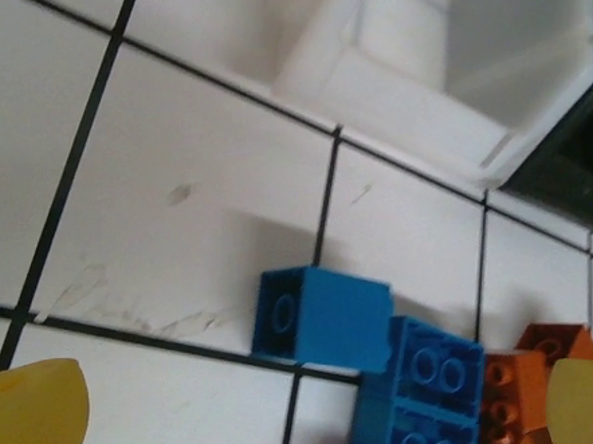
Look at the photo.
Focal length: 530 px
how much left or right till im lined up with the blue brick -> 0.4 cm right
Along the gripper's forward direction, how far do the fingertips have left to the blue brick? -> roughly 7.3 cm
